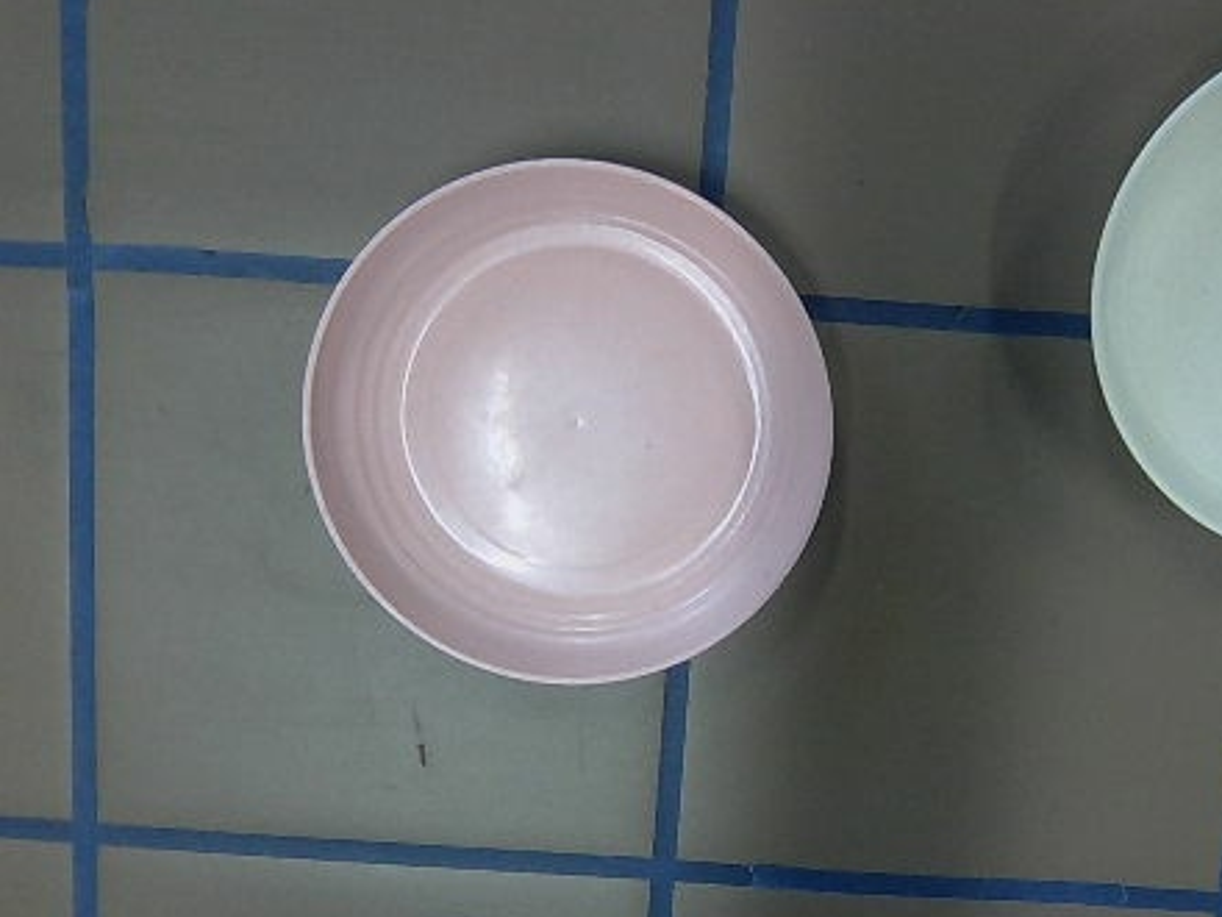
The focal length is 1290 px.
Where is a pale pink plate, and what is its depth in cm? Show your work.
Location: (570, 407)
Endpoints: (304, 422), (829, 422)
Size in pixels = 829 - 304 = 525 px
Actual size: about 20.3 cm
Depth = focal length * actual size / size in pixels = 1290 * 20.3 / 525 = 49.9 cm
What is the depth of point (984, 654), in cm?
53.3
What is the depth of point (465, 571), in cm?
52.0
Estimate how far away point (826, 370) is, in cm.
49.3
